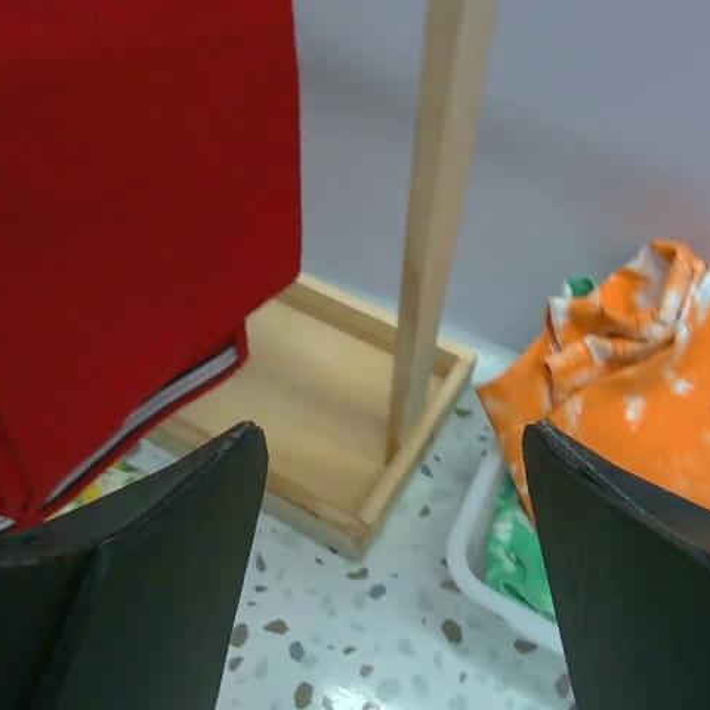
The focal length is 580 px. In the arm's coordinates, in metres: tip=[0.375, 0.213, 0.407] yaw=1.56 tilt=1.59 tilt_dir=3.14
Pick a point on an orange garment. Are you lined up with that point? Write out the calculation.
Orange garment: at (657, 369)
Going straight down, the gripper lands: below the picture
Error right in the picture ≈ 0.226 m
Error up in the picture ≈ 0.226 m
Picture right, in the arm's axes = (cos(yaw), sin(yaw)) = (cos(1.56), sin(1.56)) = (0.011, 1.000)
Picture up, in the arm's axes = (-sin(yaw), cos(yaw)) = (-1.000, 0.011)
Move = error right × picture right + error up × picture up = 0.226 × (0.011, 1.000) + 0.226 × (-1.000, 0.011) = (-0.224, 0.228) m
Goal = tip + move = (0.375, 0.213) + (-0.224, 0.228) = (0.151, 0.441) m
Distance to move = √((-0.224)² + 0.228²) = 0.320 m
Lined up (within 0.02 m)? 0.320 ≥ 0.02, so no
